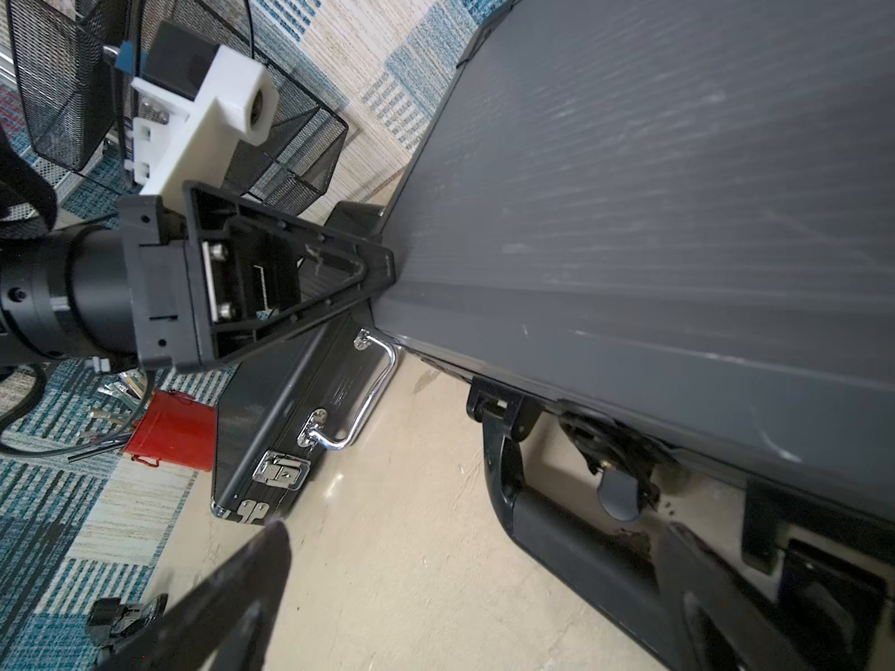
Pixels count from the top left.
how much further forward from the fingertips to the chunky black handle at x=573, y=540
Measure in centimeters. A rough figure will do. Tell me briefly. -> Approximately 4 cm.
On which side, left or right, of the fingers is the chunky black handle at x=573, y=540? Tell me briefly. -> My answer: right.
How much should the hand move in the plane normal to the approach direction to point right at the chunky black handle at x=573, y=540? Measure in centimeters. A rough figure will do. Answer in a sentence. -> You'd move 4 cm right and 5 cm down.
